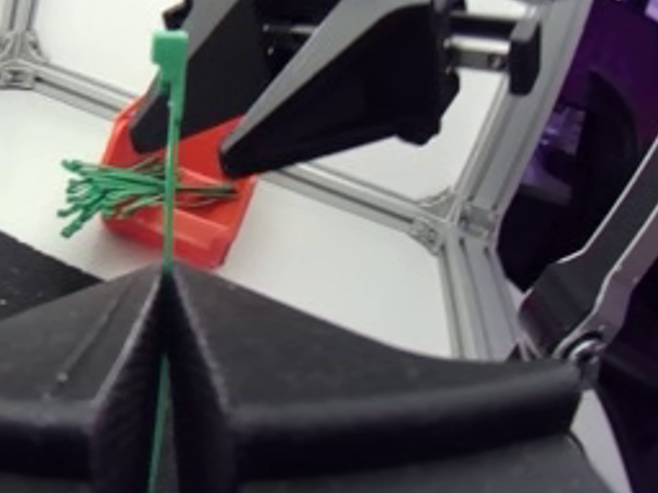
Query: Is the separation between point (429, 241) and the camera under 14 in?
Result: no
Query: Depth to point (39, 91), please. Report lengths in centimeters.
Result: 77.6
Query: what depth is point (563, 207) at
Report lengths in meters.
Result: 1.367
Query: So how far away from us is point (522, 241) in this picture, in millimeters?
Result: 1430
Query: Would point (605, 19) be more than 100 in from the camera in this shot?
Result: no
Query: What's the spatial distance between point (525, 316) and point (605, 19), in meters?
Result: 1.524
